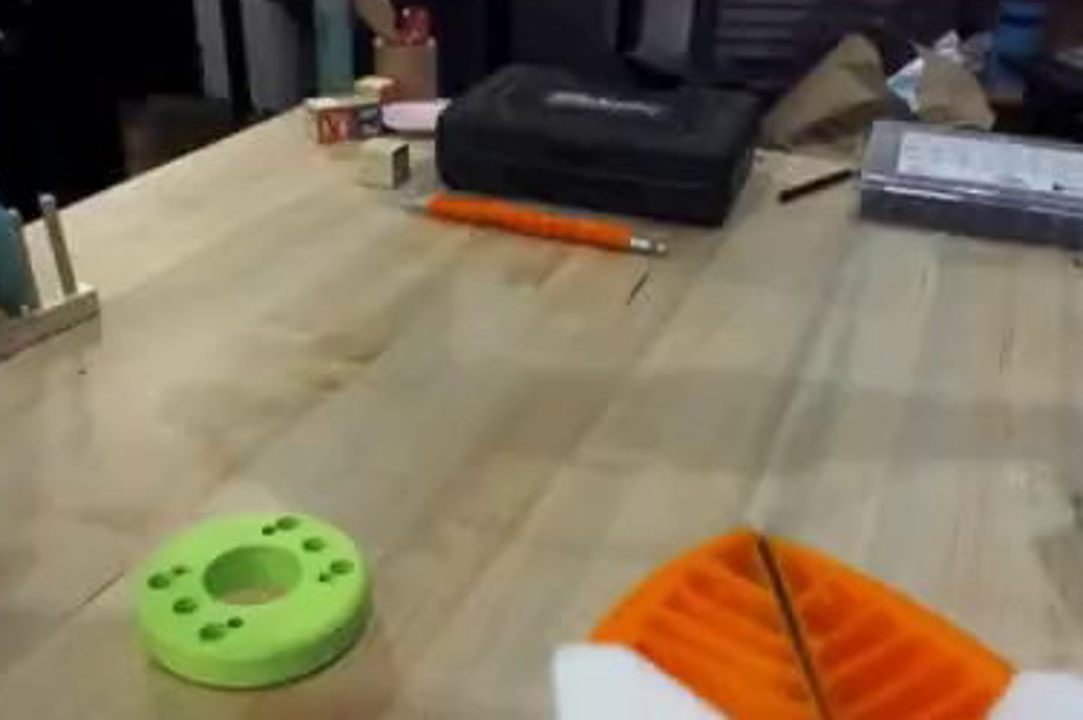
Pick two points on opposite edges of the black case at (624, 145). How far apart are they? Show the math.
Real size: about 23.5 cm
Opposite edges: (439, 122), (750, 162)
Size in the image = sqrt((750 - 439)^2 + (162 - 122)^2) = 314 px
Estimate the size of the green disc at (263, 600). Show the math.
Real size: about 8.6 cm
Opposite edges: (136, 600), (367, 600)
Size in the image = 367 - 136 = 231 px
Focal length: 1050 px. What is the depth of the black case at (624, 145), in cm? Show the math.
Distance = focal length * real size / size in the image = 1050 * 23.5 / 314 = 78.6 cm
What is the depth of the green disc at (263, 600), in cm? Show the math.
Distance = focal length * real size / size in the image = 1050 * 8.6 / 231 = 39.1 cm
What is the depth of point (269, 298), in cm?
65.9
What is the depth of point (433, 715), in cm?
37.8
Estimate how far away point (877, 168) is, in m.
0.81
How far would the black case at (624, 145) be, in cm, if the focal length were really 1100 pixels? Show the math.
Distance = focal length * real size / size in the image = 1100 * 23.5 / 314 = 82.3 cm
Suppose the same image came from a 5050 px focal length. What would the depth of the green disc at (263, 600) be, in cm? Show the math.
Distance = focal length * real size / size in the image = 5050 * 8.6 / 231 = 188.0 cm
